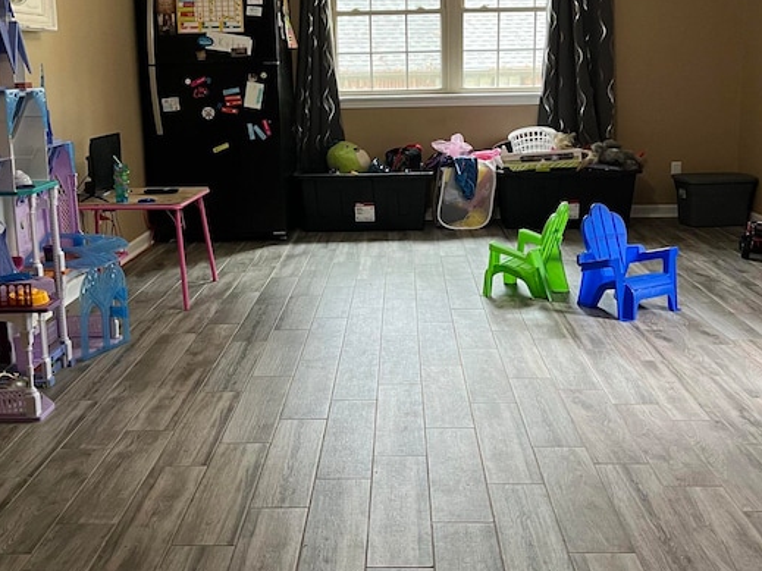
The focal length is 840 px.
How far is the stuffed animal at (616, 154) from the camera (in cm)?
602.3
